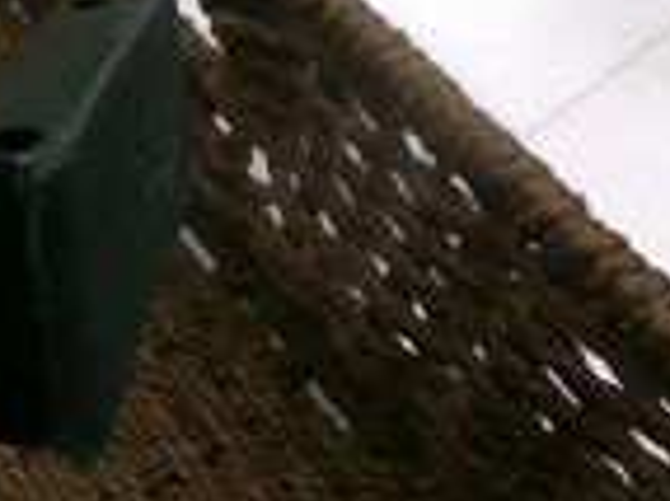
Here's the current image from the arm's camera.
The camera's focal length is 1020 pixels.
[request] I'd like to know the distance between pixel (564,302) and pixel (489,175). (Unit: m)
[reply] 0.020 metres
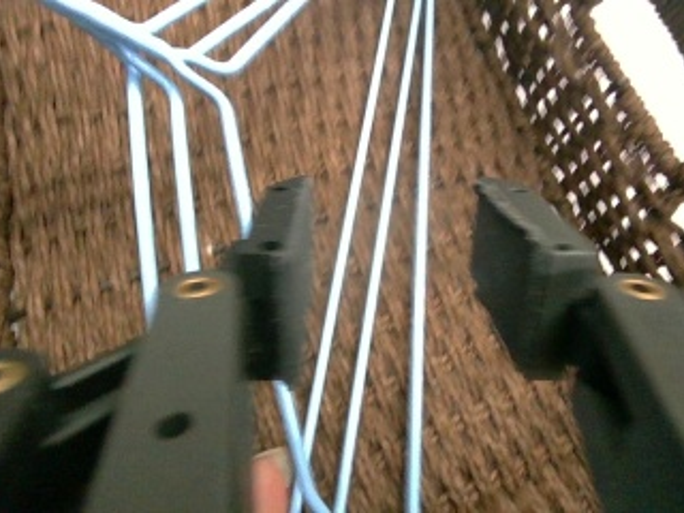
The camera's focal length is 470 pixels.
[request] I'd like to know the distance between pixel (569,69) and pixel (116,159). (Unit: m)
[reply] 0.204 metres
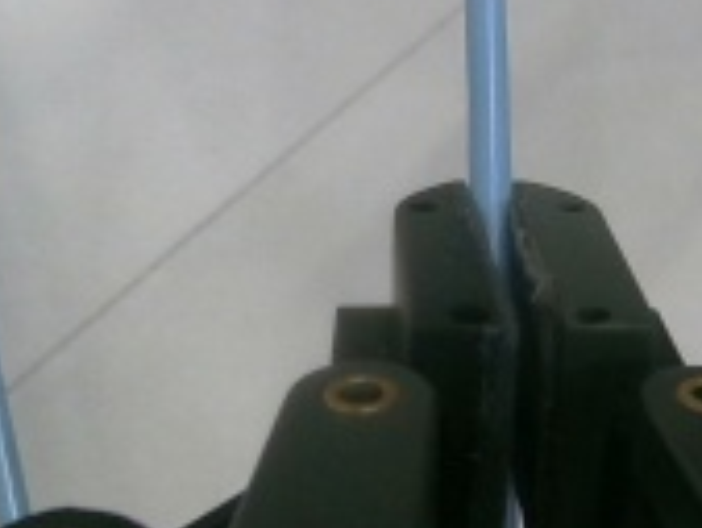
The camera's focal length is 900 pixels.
[request] I'd like to know the distance between pixel (330,259) and pixel (213,363). (Unit: m)
[reply] 0.028 metres
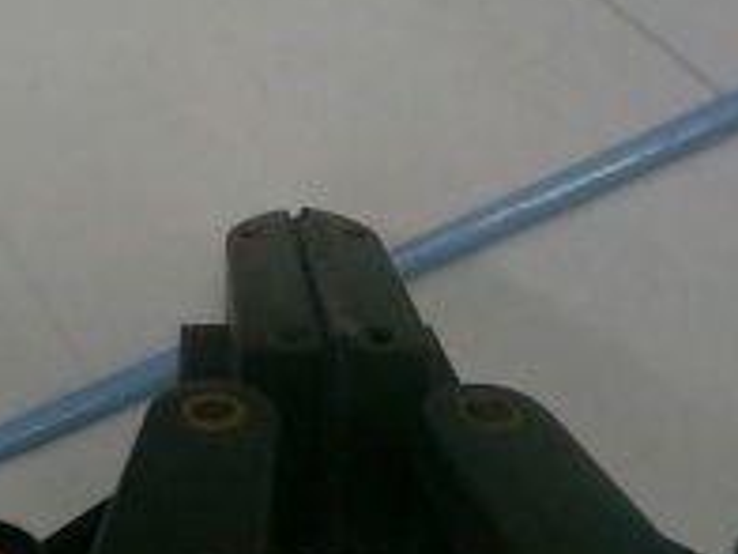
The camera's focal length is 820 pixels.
[request] I'd like to know the distance between pixel (348,491) and pixel (363,322). (Unit: m)
[reply] 0.016 metres
